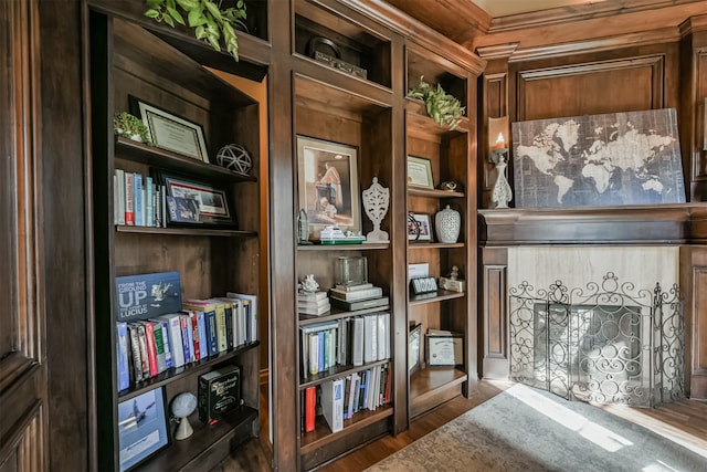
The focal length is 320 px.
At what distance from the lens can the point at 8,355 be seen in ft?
2.72

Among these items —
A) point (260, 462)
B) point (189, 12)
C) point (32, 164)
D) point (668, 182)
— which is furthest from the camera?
point (668, 182)

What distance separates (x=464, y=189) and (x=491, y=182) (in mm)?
300

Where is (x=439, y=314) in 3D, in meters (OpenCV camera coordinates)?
(0.74, 0.68, 2.79)

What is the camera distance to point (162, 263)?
1666mm

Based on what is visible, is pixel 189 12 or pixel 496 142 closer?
pixel 189 12

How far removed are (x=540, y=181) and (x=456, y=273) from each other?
99cm

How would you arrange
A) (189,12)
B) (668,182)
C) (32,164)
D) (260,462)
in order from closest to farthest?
(32,164) → (189,12) → (260,462) → (668,182)

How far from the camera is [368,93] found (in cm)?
193

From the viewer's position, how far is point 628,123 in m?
2.46

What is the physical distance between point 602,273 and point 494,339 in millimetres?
991

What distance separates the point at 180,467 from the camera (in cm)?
149

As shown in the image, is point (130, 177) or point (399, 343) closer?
point (130, 177)

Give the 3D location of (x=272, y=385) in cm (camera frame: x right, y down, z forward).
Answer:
(-41, 75, 162)

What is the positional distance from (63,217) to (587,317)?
3.32 metres

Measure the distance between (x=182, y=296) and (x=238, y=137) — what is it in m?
0.97

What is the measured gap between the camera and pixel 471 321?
2.55m

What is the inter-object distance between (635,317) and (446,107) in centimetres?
218

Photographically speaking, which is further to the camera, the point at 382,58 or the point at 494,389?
the point at 494,389

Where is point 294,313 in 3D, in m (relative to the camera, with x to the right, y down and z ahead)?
(-0.30, 0.40, 1.67)

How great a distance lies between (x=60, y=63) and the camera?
1077 mm

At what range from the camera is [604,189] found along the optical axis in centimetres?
246

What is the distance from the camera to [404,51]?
208 centimetres
